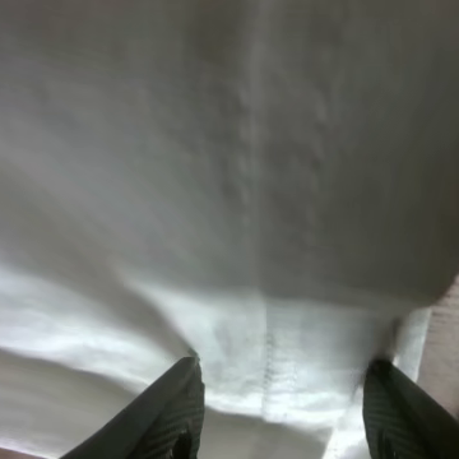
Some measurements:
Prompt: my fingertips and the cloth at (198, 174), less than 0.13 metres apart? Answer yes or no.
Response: Yes

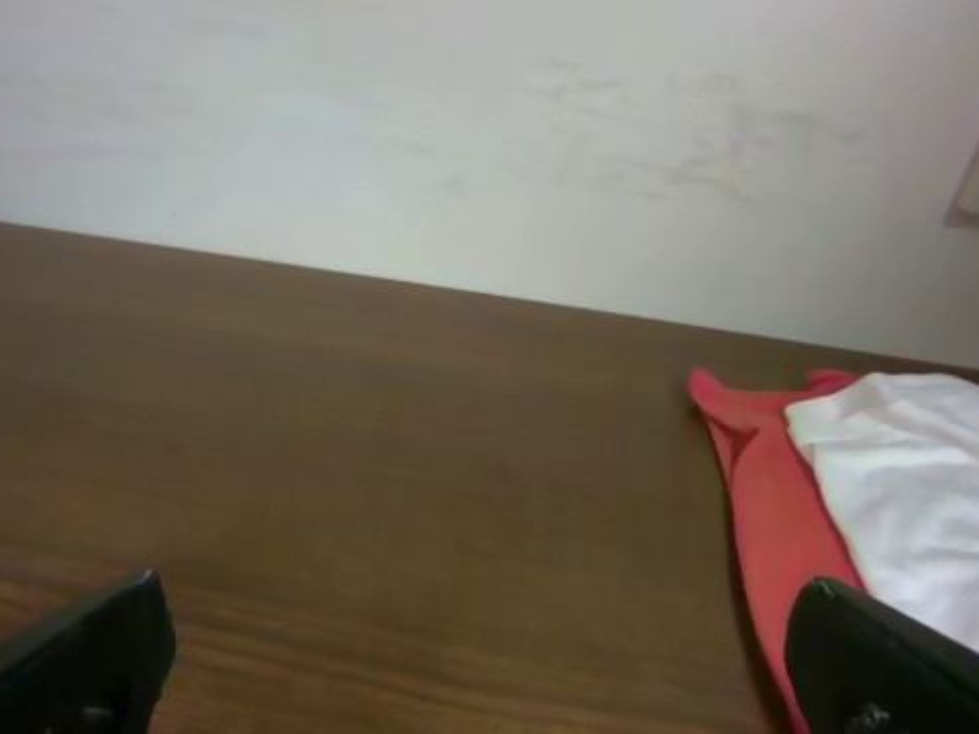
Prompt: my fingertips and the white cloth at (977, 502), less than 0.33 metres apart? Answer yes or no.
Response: No

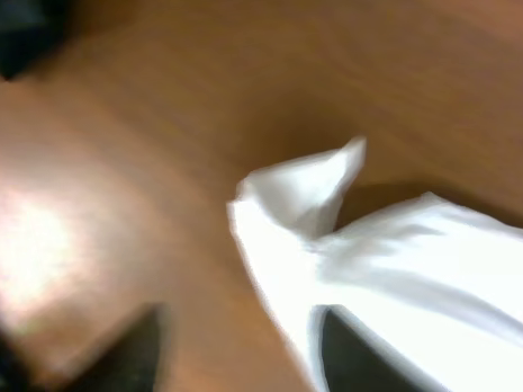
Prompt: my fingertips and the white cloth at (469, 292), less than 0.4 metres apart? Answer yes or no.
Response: Yes

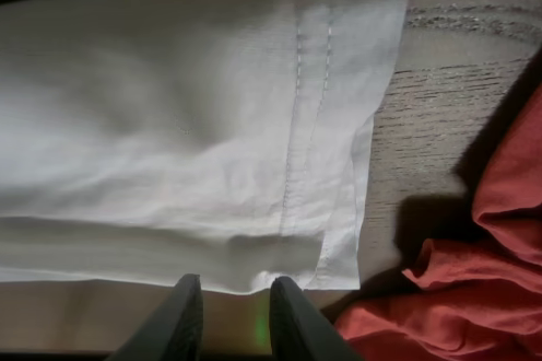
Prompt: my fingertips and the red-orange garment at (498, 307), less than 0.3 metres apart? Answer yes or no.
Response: Yes

